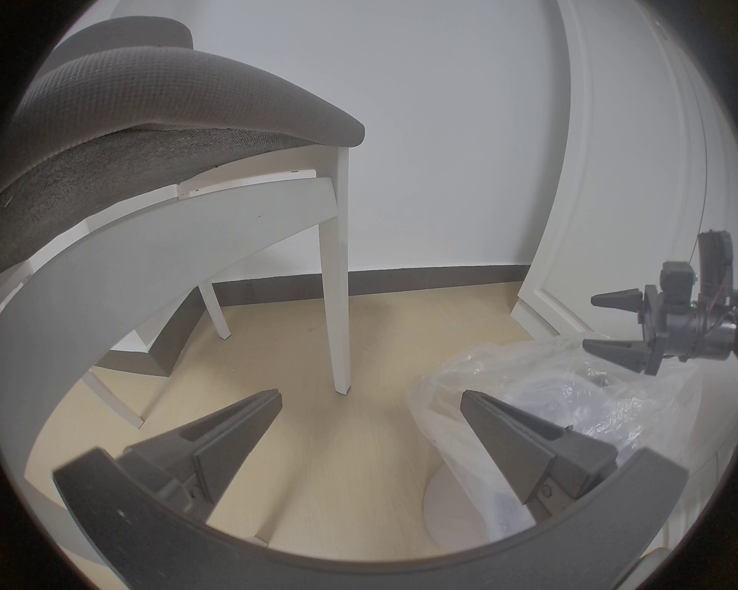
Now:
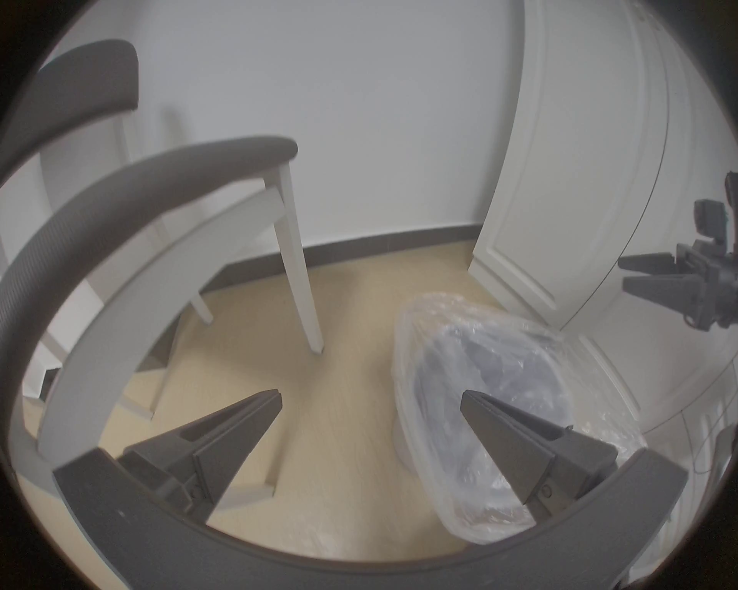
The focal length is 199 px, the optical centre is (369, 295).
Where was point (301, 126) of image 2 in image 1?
hidden
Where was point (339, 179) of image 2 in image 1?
[385, 204]
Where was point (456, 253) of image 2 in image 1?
[498, 295]
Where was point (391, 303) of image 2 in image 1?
[431, 344]
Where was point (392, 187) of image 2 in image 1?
[438, 218]
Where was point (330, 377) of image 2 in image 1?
[354, 424]
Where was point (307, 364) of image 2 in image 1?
[328, 405]
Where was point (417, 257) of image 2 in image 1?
[458, 296]
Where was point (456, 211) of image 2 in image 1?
[500, 250]
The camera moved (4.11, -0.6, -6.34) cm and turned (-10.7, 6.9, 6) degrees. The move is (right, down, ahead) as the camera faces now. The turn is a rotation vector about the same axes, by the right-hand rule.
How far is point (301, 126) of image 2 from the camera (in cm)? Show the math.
Same point in image 1: hidden, so can't triangulate
Depth by eye ≈ 39.8 cm
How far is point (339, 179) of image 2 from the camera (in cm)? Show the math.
Same point in image 1: (385, 204)
Lens distortion: too large to triangulate
Depth by eye ≈ 53.8 cm
